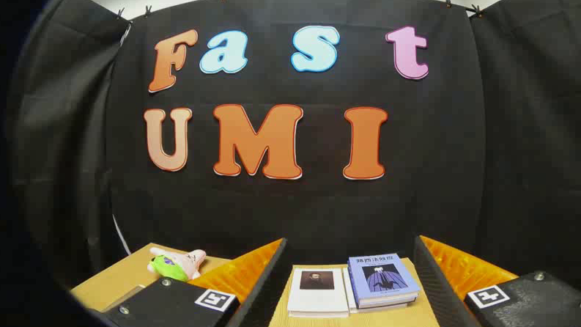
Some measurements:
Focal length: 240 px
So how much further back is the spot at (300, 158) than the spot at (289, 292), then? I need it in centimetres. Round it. 25 centimetres
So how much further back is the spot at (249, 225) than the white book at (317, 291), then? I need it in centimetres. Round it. 33 centimetres
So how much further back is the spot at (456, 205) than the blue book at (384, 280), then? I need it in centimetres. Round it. 27 centimetres
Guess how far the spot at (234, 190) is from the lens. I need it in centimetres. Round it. 92 centimetres
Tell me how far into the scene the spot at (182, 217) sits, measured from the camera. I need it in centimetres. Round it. 97 centimetres
